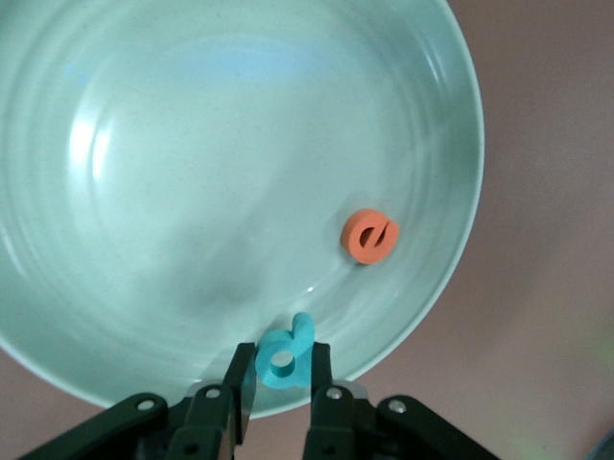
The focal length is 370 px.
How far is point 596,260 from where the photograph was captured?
0.248m

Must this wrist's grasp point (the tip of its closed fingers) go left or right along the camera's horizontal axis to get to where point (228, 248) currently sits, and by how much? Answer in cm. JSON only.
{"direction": "left", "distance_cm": 2.4}

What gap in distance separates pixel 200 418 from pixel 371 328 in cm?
10.2

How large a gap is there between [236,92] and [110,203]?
64mm

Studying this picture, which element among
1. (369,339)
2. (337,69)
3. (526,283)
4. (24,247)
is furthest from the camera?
(526,283)

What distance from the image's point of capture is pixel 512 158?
0.650 feet

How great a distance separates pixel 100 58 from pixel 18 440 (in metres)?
0.165

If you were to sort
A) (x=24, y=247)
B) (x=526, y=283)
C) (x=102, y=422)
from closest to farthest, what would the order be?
(x=102, y=422)
(x=24, y=247)
(x=526, y=283)

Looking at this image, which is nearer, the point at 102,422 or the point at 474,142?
the point at 102,422

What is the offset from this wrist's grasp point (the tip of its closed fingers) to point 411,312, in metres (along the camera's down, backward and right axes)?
(-0.020, -0.018, 0.061)

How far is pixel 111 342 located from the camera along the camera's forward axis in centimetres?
15.0

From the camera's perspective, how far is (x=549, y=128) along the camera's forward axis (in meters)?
0.199

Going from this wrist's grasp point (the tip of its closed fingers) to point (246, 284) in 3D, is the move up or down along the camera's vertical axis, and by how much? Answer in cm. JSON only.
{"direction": "up", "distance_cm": 3.6}

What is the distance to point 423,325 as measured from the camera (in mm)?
217

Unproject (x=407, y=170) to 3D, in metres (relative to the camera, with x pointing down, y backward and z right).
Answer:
(-0.029, -0.173, 0.046)

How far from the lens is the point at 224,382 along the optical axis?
0.414 feet

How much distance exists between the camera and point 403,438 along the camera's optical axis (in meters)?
0.099

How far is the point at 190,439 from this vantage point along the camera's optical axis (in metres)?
0.090

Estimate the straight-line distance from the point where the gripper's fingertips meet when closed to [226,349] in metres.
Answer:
0.030

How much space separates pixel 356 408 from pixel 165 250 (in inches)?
3.79

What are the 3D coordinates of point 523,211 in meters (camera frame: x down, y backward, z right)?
(-0.012, -0.213, 0.124)

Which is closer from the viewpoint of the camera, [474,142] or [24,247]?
[24,247]

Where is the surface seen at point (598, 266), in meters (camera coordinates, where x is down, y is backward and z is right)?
(0.024, -0.250, 0.197)

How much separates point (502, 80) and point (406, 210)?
80mm

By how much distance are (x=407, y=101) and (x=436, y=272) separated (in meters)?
0.081

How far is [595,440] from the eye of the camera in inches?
12.88
